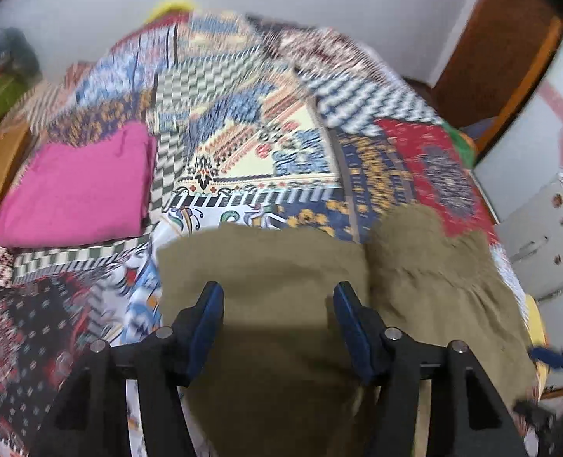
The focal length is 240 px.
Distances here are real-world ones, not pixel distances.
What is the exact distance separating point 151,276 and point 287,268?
0.095m

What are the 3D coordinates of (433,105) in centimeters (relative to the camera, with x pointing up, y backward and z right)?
(105.2, -154.5, 131.2)

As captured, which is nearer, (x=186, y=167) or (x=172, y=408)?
(x=172, y=408)

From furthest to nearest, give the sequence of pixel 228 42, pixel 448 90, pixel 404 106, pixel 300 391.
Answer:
pixel 448 90
pixel 228 42
pixel 404 106
pixel 300 391

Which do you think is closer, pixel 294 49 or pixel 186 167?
pixel 186 167

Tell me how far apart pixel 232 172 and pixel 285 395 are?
0.168 m

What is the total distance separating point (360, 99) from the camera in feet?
0.938

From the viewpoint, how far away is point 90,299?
0.436ft

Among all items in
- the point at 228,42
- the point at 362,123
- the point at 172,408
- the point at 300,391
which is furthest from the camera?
the point at 228,42

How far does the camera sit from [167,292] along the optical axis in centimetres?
13.1

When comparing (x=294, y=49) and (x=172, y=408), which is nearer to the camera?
(x=172, y=408)

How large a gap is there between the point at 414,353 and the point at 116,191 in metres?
0.261

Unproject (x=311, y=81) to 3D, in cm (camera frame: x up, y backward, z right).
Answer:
(20.4, -28.4, 4.2)

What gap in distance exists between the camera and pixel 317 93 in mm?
253

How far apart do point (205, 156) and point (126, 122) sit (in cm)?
21.7

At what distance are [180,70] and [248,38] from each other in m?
0.152

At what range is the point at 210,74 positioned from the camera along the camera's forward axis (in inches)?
13.12

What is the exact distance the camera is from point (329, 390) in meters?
0.102

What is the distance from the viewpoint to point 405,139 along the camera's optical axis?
26.4cm

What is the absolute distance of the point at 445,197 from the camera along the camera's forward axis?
24.0 centimetres

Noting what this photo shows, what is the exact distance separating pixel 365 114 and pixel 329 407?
311 mm

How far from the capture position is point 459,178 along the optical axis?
265 mm

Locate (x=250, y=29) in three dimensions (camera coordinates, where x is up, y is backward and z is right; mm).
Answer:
(433, -383, -66)
